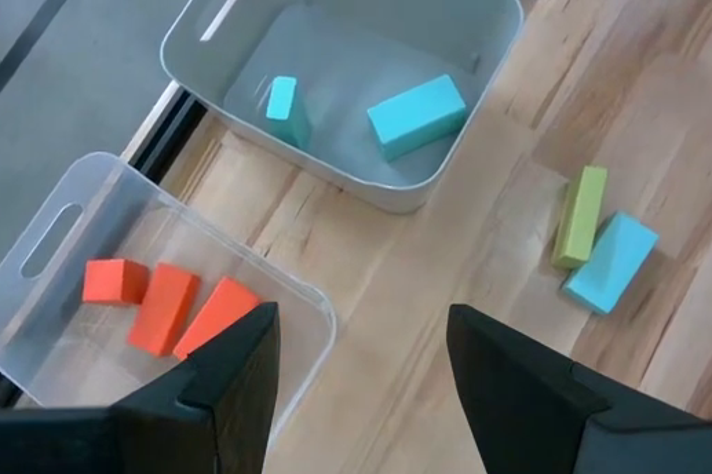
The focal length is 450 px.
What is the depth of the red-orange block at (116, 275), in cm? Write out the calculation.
Actual size: about 3.1 cm
Edge pixels: (114, 305), (118, 259)
Size in the image = sqrt((118 - 114)^2 + (305 - 259)^2) = 46 px
Depth = focal length * actual size / size in the image = 450 * 3.1 / 46 = 30.3 cm
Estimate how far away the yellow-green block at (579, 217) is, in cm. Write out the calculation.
Actual size: about 6.5 cm
Edge pixels: (568, 267), (591, 166)
Size in the image = sqrt((591 - 568)^2 + (267 - 166)^2) = 104 px
Depth = focal length * actual size / size in the image = 450 * 6.5 / 104 = 28.1 cm
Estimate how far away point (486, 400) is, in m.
0.084
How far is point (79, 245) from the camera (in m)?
0.311
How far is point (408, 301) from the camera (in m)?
0.308
